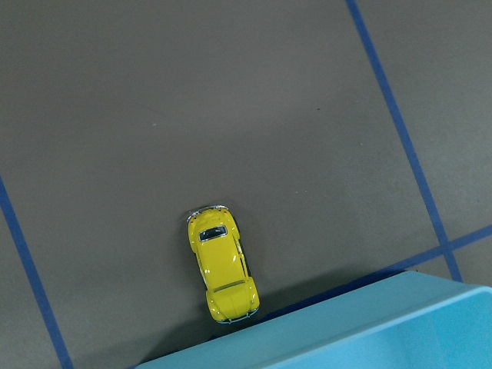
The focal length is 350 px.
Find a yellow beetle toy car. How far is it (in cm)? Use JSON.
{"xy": [233, 300], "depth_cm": 33.3}
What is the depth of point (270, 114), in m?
0.36
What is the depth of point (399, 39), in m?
0.37
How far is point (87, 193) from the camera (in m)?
0.35
